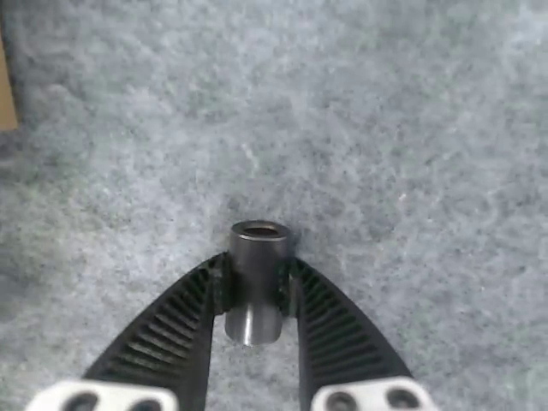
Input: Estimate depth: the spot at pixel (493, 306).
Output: 4.9 inches.
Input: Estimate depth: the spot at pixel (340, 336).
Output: 3.6 inches.
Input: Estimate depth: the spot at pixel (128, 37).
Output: 4.4 inches.
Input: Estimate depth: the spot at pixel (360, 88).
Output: 4.4 inches.
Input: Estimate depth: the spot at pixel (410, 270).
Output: 4.8 inches.
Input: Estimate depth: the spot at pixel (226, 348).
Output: 5.2 inches.
